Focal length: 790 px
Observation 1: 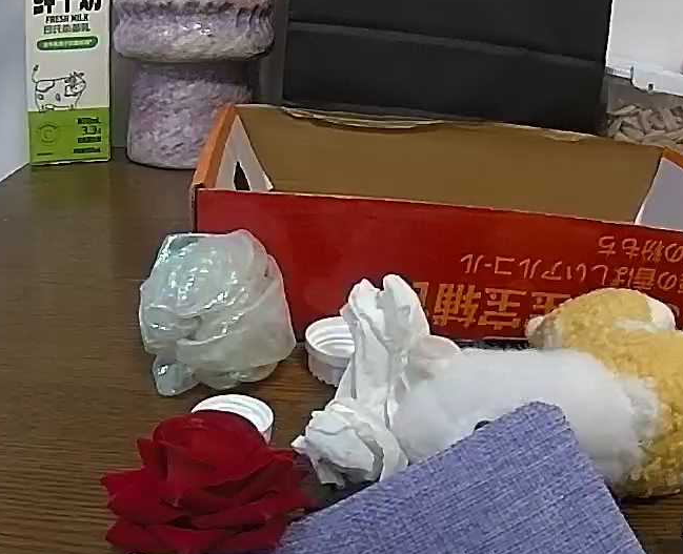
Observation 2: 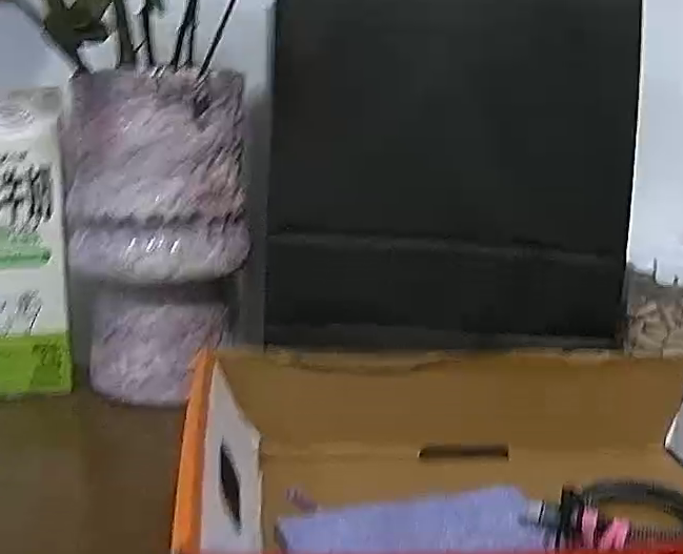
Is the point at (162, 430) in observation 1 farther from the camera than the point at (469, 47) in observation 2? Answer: no
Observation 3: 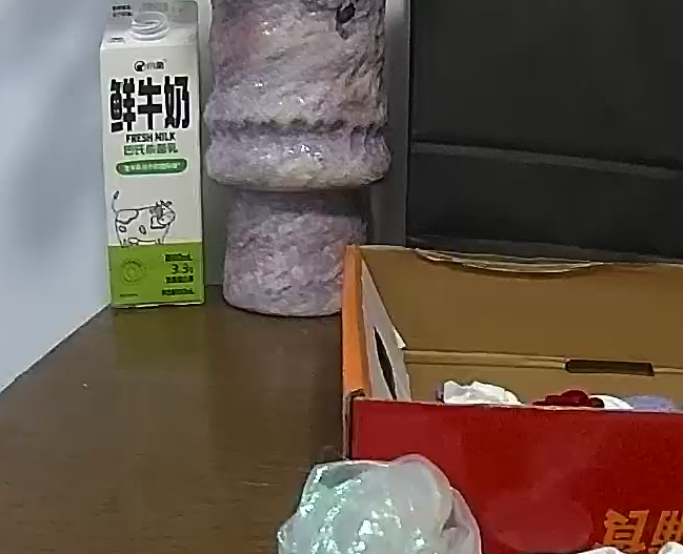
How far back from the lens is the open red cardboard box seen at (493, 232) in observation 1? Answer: 13.7 inches
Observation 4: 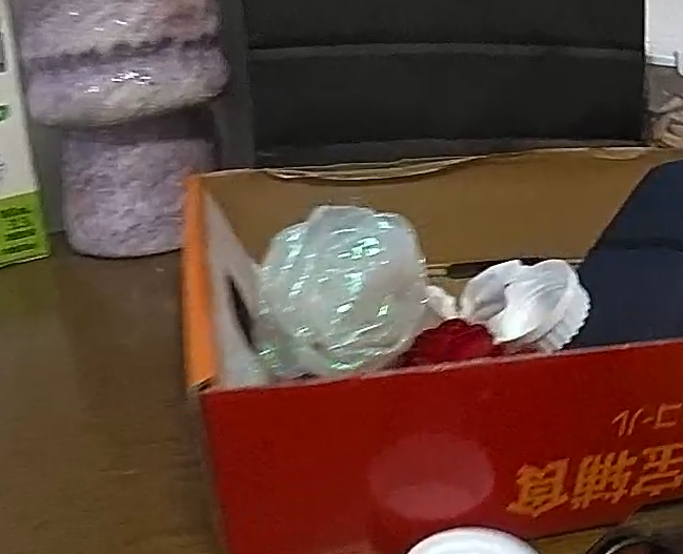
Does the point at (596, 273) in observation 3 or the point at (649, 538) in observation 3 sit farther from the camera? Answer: the point at (596, 273) in observation 3
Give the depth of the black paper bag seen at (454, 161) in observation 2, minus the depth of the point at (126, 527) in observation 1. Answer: 13.0 inches
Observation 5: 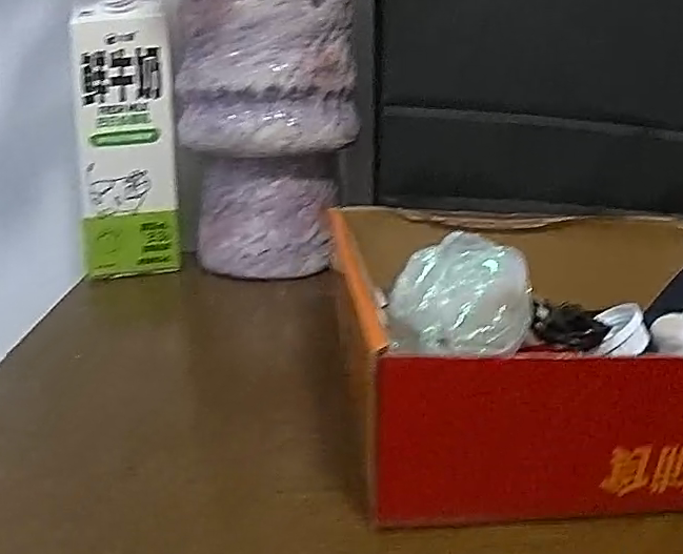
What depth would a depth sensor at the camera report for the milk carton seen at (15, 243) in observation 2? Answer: 21.8 inches
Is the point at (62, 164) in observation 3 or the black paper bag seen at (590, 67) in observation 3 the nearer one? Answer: the black paper bag seen at (590, 67) in observation 3
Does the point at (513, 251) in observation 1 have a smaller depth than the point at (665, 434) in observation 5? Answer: no
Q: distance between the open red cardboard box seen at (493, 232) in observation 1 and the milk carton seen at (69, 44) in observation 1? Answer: 17.8 inches
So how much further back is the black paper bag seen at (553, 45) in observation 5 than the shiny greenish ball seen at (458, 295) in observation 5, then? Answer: 8.2 inches
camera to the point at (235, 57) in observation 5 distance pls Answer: 20.7 inches
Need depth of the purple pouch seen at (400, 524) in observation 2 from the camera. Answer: 15.5 inches
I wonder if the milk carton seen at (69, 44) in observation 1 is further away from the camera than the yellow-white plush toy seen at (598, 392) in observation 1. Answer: yes
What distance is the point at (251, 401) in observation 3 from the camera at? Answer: 16.7 inches
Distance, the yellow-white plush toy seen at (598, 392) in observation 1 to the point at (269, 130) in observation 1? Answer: 14.3 inches
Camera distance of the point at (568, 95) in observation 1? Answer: 24.4 inches
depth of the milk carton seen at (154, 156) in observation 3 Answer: 22.5 inches
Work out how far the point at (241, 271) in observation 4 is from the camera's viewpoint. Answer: 14.8 inches
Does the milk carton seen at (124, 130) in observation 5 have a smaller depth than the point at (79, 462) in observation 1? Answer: no
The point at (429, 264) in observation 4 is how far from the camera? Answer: 17.8 inches
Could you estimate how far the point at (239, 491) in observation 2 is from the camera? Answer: 14.7 inches
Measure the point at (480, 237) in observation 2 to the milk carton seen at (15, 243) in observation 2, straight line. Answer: 13.4 inches
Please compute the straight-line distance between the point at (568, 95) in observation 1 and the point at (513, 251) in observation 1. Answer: 12.7 inches
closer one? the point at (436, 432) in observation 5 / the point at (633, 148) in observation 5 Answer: the point at (436, 432) in observation 5
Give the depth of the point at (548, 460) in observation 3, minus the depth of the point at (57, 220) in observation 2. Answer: -12.4 inches
